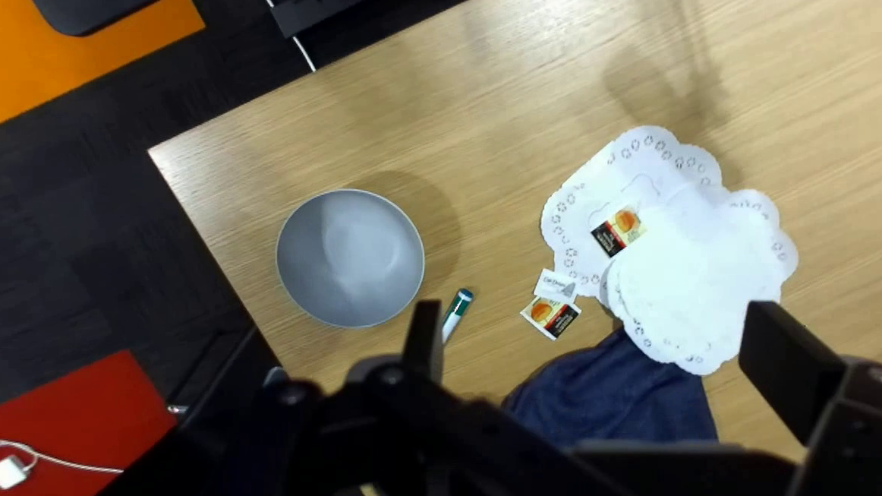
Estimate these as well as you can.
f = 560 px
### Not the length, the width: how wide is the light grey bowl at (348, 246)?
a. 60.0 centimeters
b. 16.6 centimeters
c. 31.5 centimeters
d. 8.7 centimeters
b.

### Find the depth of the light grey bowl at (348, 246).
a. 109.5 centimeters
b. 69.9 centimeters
b.

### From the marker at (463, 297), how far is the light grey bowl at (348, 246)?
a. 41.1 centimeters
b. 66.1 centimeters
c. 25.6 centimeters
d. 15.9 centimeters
d.

